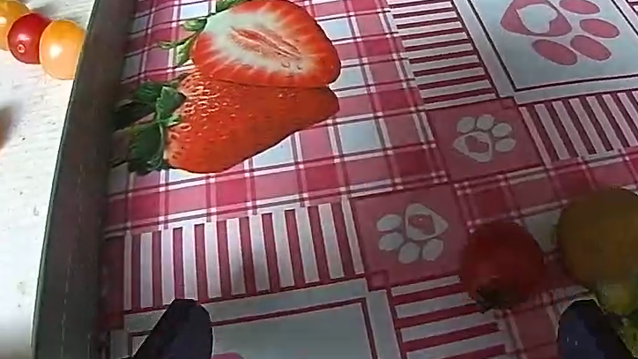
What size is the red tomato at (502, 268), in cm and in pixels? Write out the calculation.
Real size ≈ 2.2 cm
Opposite edges: (478, 226), (522, 302)
Size in pixels = √((522 - 478)² + (302 - 226)²) = 88 px
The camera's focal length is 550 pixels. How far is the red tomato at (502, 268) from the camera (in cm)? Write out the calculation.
Depth = focal length × real size / size in pixels = 550 × 2.2 / 88 = 13.8 cm
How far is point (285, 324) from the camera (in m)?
0.132
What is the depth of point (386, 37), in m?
0.195
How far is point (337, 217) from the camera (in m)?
0.150
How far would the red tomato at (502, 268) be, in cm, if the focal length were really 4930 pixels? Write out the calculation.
Depth = focal length × real size / size in pixels = 4930 × 2.2 / 88 = 123.2 cm
